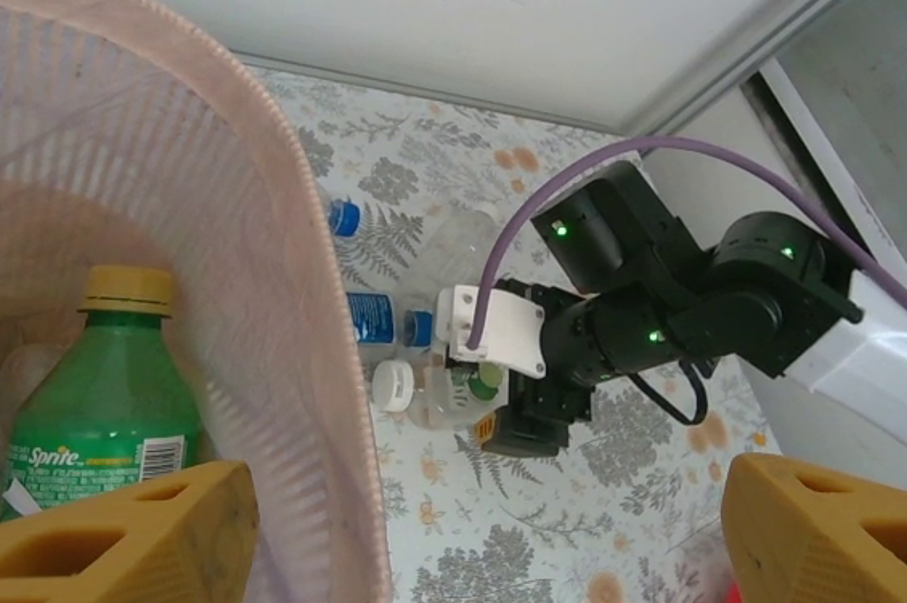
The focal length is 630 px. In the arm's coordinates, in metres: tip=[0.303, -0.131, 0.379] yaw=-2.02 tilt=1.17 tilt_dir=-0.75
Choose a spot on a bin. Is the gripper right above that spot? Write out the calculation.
Bin: pixel (275, 238)
Going straight down, the gripper lands: below the image
Gap right in the image ≈ -0.021 m
Gap up in the image ≈ 0.097 m
Image right, in the arm's axes = (cos(yaw), sin(yaw)) = (cos(-2.02), sin(-2.02)) = (-0.434, -0.901)
Image up, in the arm's axes = (-sin(yaw), cos(yaw)) = (0.901, -0.434)
Move = gap right × image right + gap up × image up = -0.021 × (-0.434, -0.901) + 0.097 × (0.901, -0.434) = (0.097, -0.023) m
New position = tip + move = (0.303, -0.131) + (0.097, -0.023) = (0.400, -0.154) m
Length of the move = √(0.097² + (-0.023)²) = 0.100 m
Lined up (within 0.02 m)? 0.100 ≥ 0.02, so no
